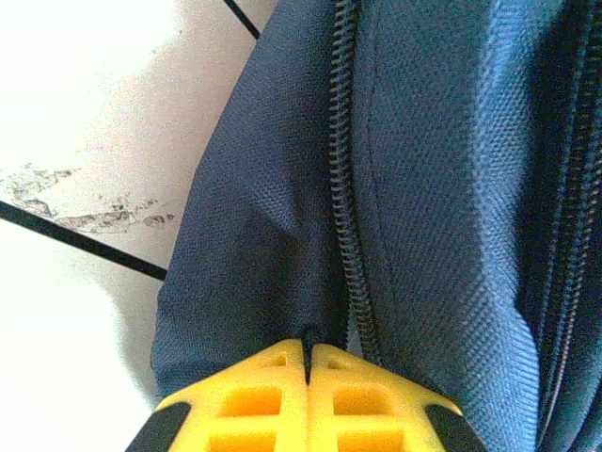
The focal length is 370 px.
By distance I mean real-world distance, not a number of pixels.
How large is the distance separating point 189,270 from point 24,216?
0.043m

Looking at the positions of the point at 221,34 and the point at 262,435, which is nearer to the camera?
the point at 262,435

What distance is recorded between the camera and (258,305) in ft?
0.336

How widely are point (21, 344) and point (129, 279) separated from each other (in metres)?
0.031

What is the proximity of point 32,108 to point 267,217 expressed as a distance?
6.5cm

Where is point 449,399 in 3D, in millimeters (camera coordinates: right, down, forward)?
(28, 32, 68)

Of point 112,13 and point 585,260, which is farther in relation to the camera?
point 112,13

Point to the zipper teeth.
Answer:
(346, 236)

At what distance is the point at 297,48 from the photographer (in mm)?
90

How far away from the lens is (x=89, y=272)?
0.349 feet

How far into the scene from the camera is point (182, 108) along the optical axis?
125 mm

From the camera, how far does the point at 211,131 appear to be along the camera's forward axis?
0.134 meters

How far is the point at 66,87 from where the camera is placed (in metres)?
0.098

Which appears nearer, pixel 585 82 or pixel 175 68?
pixel 585 82

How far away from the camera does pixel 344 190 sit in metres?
0.087

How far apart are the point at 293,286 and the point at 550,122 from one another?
6.9cm

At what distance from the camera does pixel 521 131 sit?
7.5cm

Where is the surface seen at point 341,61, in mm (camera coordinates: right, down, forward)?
(9, -36, 80)
